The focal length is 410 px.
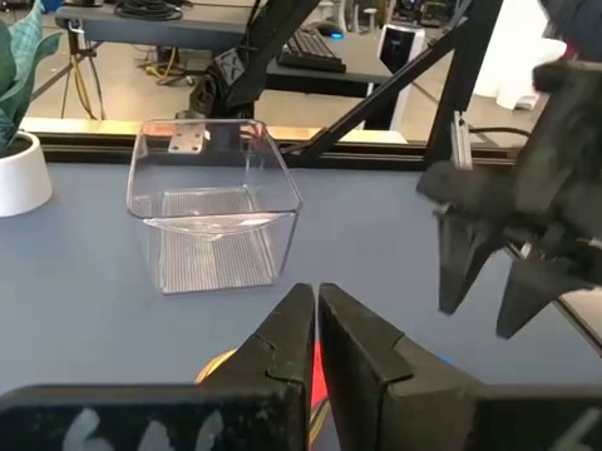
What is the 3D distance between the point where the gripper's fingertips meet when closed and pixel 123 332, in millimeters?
299

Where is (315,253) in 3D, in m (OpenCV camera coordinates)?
(0.016, 0.033, 0.476)

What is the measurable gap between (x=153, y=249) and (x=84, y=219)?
0.597 ft

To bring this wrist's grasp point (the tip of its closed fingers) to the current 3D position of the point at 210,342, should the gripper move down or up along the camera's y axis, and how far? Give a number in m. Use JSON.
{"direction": "down", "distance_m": 0.084}

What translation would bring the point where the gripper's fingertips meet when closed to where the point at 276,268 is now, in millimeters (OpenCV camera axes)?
(-29, 23, 297)

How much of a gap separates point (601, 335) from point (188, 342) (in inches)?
15.80

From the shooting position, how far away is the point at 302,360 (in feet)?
0.21

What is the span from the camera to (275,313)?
8.4 cm

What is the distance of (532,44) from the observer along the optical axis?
12.093 feet

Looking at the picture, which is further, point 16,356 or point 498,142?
point 498,142

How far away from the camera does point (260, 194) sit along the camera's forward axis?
20.78 inches

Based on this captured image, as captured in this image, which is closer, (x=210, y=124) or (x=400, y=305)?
(x=400, y=305)

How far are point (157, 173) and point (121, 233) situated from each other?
0.15 meters

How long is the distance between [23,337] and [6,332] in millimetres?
17

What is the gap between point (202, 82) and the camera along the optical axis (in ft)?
1.90

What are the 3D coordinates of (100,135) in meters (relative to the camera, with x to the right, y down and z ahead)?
(-0.327, -0.146, 0.645)

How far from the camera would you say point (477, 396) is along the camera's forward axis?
1.43 inches

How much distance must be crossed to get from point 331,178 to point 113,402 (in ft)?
2.01

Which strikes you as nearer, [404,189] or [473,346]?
[473,346]

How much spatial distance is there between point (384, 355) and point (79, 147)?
26.09 inches

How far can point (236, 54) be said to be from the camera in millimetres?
540

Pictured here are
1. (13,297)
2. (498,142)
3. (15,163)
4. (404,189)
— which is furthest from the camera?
(498,142)

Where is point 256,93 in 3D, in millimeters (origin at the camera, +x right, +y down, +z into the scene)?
(-64, -187, 572)

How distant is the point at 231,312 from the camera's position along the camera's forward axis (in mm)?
384

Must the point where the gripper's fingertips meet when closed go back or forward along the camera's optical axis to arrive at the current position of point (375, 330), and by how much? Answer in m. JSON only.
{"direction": "back", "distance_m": 0.033}

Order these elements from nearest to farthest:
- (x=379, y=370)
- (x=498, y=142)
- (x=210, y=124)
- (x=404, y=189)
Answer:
(x=379, y=370)
(x=210, y=124)
(x=404, y=189)
(x=498, y=142)

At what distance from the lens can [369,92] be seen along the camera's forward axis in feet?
3.22
